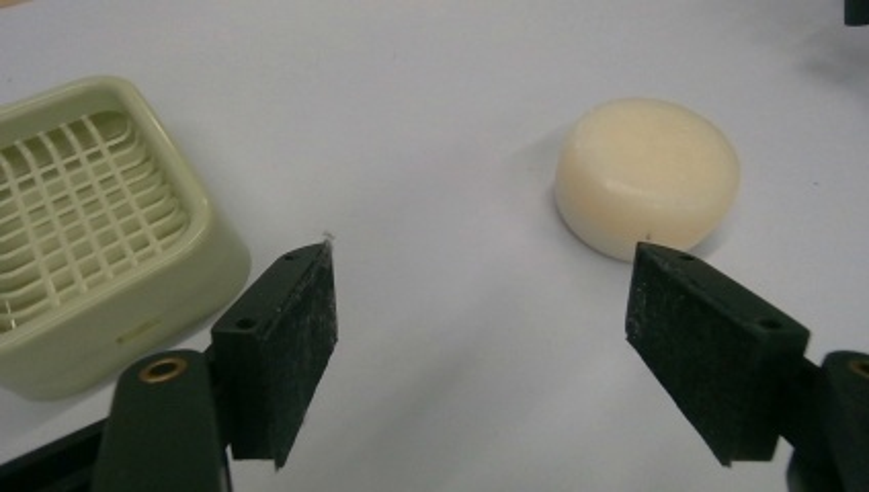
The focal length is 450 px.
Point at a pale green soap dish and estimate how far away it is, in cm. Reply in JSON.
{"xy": [93, 230], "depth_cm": 17.0}
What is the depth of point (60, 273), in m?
0.16
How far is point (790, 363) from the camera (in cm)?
6.5
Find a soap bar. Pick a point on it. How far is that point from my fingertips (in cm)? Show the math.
Where the fingertips would meet: pixel (472, 275), depth ~ 11.4 cm
Soap bar: pixel (648, 177), depth ~ 16.0 cm
Ahead = object depth - fingertip depth = 16.0 - 11.4 = 4.6 cm
Right of the fingertips ~ 6.8 cm
Down from the fingertips ~ -3.2 cm
Distance = sqrt(ahead**2 + right**2 + down**2) = sqrt(4.6**2 + 6.8**2 + (-3.2)**2) = 8.8 cm
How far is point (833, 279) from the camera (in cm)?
17.7
